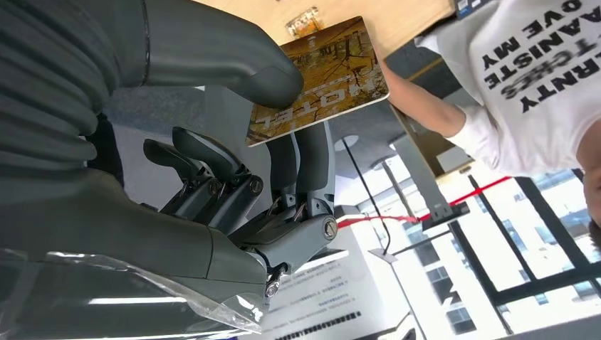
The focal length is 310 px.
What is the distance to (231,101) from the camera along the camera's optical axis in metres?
1.276

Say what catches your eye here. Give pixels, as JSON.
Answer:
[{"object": "gold room key card", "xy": [319, 66]}]

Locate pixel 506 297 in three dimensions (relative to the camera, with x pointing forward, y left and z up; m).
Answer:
(4.492, -3.065, -1.903)

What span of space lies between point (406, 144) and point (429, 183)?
487 millimetres

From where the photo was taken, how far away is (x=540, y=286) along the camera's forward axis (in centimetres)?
428.0

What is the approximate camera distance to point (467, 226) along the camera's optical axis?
4.975 meters

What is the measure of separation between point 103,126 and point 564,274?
18.166ft

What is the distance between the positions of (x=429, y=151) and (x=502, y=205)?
10.147 feet

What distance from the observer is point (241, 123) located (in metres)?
1.256

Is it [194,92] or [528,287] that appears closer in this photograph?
[194,92]

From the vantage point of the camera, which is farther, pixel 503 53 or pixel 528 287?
pixel 528 287

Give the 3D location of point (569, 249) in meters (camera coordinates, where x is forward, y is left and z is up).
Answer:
(4.150, -3.687, -1.091)

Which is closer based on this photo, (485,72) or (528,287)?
(485,72)

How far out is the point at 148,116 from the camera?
165.3cm

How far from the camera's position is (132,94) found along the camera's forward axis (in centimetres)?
147.9

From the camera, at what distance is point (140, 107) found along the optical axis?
1.569 meters

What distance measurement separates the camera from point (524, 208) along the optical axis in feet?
14.914

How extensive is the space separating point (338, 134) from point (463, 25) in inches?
78.79
